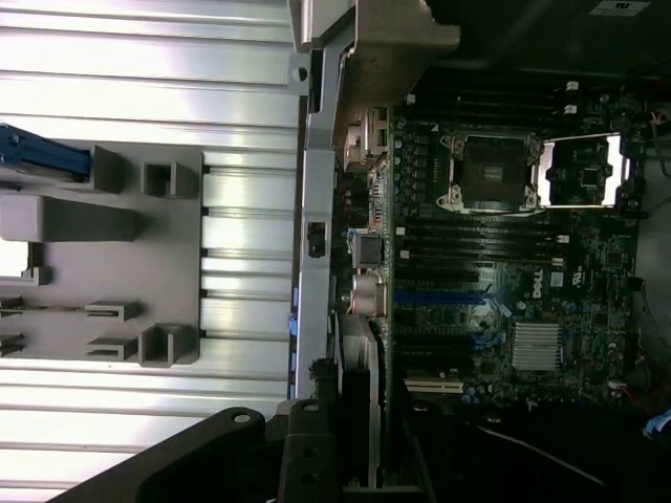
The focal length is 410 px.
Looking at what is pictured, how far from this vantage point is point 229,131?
0.391 m

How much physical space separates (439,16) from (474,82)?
0.348ft

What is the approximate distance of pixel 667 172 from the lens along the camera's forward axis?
392mm

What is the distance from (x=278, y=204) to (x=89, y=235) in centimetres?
16.0

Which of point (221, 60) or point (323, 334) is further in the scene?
point (221, 60)

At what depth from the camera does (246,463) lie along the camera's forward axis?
0.095 metres

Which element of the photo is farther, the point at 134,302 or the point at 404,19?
the point at 134,302

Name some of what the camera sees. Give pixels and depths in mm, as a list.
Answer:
- gpu (373, 391): 120 mm
- open processor socket (493, 173): 376 mm
- heatsink (537, 347): 383 mm

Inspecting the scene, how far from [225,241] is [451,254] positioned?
0.213m

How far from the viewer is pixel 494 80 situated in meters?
0.372

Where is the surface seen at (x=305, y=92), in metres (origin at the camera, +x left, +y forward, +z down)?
(0.017, 0.240, -0.096)

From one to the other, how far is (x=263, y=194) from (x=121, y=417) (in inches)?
10.33

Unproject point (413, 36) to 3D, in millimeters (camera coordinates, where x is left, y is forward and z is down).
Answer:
(-18, 93, -50)

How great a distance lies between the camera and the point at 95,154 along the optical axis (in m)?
0.348

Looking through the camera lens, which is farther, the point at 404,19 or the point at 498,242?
the point at 498,242

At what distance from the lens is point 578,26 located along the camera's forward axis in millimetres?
292

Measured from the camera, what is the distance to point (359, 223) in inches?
14.80

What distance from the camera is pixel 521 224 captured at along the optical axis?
380 mm
